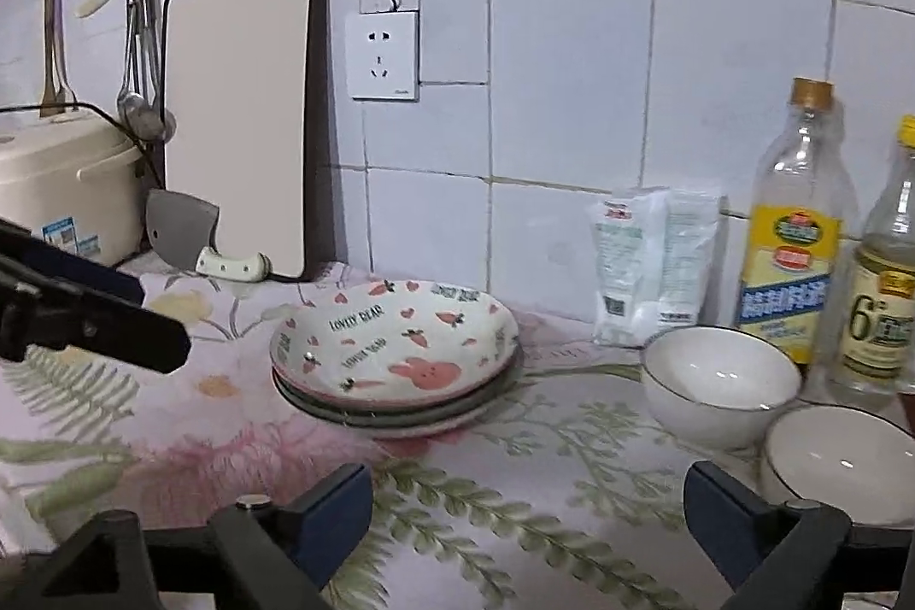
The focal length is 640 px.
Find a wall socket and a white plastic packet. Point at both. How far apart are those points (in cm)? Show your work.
Wall socket: pixel (382, 41), depth ≈ 58.8 cm
White plastic packet: pixel (653, 237), depth ≈ 54.2 cm
Difference across the image ≈ 33.2 cm
Depth difference = 58.8 - 54.2 = 4.6 cm
Distance = sqrt(difference across the image^2 + depth difference^2) = sqrt(33.2^2 + 4.6^2) = 33.5 cm
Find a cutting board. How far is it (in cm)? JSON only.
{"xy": [239, 33], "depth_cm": 62.7}
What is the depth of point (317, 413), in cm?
42.1
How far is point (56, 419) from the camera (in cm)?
45.1
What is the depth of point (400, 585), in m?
0.339
